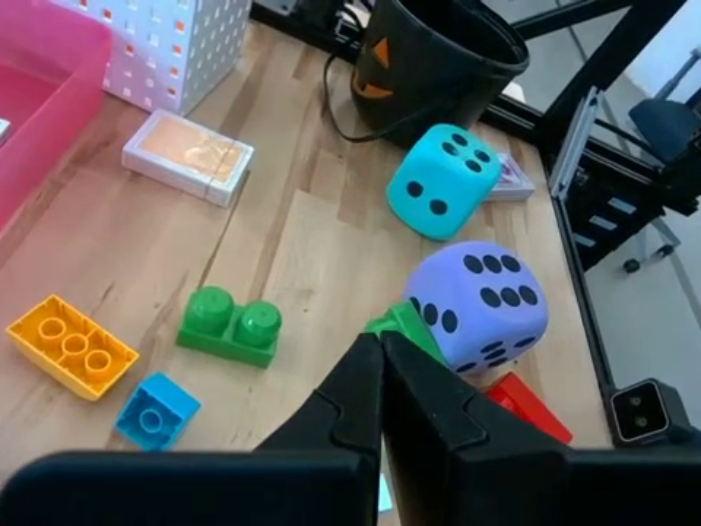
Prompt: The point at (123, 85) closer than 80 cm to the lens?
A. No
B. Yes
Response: B. Yes

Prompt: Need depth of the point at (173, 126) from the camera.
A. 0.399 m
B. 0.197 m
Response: A. 0.399 m

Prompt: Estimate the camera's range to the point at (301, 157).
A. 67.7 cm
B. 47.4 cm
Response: B. 47.4 cm

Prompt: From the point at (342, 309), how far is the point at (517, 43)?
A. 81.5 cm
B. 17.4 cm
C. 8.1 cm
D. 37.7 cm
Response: D. 37.7 cm

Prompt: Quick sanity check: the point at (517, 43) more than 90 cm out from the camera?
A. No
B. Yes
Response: A. No

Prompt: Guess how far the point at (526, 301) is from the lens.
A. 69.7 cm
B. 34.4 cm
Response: B. 34.4 cm

